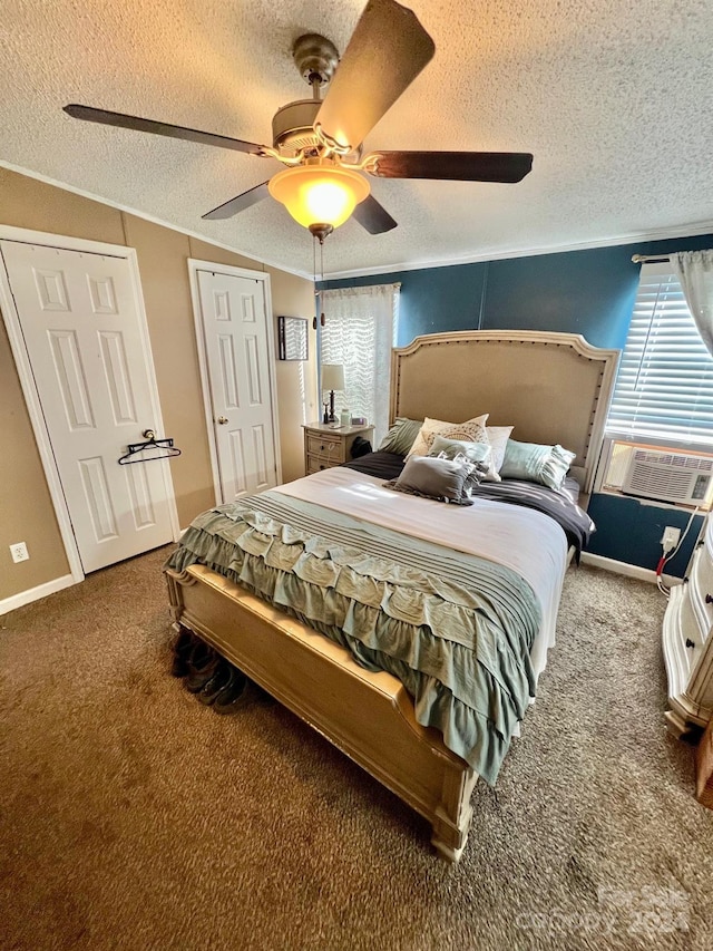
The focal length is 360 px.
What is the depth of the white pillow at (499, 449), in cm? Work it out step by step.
Endpoints: (499, 426), (499, 481)
True span ≈ 38.5 cm
Span in pixels = 481 − 426 = 55 px
Distance = focal length × true span ÷ span in pixels = 360 × 38.5 ÷ 55 = 252.0 cm
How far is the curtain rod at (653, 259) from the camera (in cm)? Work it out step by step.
Endpoints: (631, 259), (670, 260)
True span ≈ 24.9 cm
Span in pixels = √((670 − 631)² + (260 − 259)²) = 39 px
Distance = focal length × true span ÷ span in pixels = 360 × 24.9 ÷ 39 = 229.8 cm
